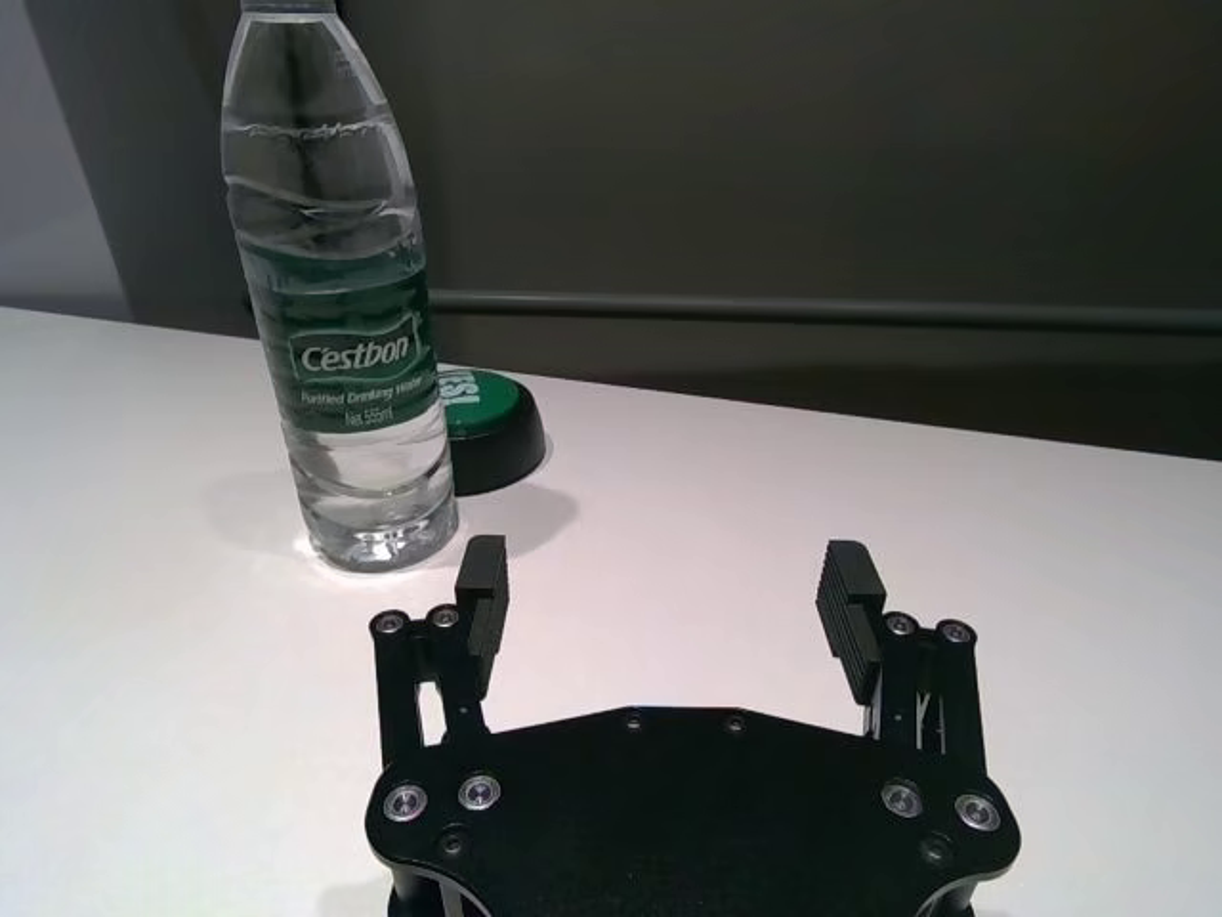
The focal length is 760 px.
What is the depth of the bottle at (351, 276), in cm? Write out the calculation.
True span ≈ 6.0 cm
Opposite edges: (253, 300), (424, 260)
Apparent span = √((424 − 253)² + (300 − 260)²) = 176 px
Distance from the camera = focal length × true span / apparent span = 760 × 6.0 / 176 = 25.9 cm
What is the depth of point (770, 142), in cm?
79.0
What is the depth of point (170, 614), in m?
0.288
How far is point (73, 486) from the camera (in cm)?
36.9
